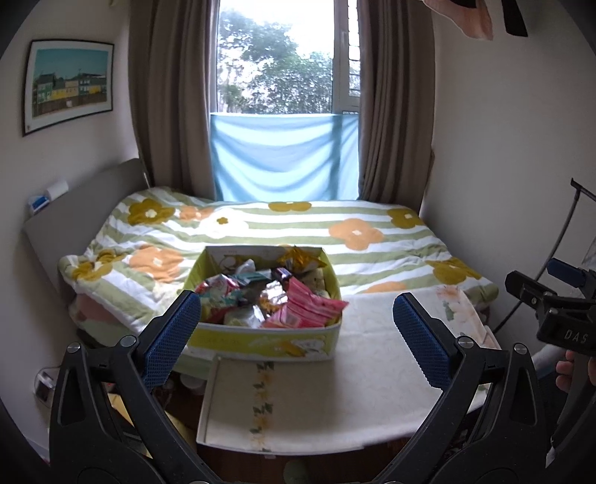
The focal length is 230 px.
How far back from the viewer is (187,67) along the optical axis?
47.25 inches

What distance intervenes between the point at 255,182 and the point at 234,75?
0.904 m

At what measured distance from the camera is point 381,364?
0.412 meters

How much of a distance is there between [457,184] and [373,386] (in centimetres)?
125.2

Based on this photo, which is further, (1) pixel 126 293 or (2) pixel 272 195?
(2) pixel 272 195

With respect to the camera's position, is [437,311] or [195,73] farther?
[195,73]

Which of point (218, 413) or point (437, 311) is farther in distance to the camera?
point (437, 311)

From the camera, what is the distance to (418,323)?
0.086 metres

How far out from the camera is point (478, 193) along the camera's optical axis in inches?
37.06

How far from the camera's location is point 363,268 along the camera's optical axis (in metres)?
0.990

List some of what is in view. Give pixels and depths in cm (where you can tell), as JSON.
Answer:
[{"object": "pink packet", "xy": [306, 307], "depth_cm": 37.4}, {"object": "gold packet", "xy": [298, 258], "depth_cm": 53.5}, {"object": "yellow-green cardboard box", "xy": [261, 344], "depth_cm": 37.0}, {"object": "curtained window", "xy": [283, 93]}, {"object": "white floral cloth", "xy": [335, 402], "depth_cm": 33.8}, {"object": "grey headboard", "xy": [75, 223]}]

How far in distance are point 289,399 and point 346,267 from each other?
70.4 centimetres

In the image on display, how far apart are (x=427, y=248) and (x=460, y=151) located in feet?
2.064

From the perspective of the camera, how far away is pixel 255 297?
18.38 inches

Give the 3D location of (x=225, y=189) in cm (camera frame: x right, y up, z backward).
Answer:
(-55.3, 30.2, -165.6)

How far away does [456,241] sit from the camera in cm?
114.0

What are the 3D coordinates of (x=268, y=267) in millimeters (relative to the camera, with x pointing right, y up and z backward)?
(-78, -99, -590)

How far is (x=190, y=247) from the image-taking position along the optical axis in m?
1.061
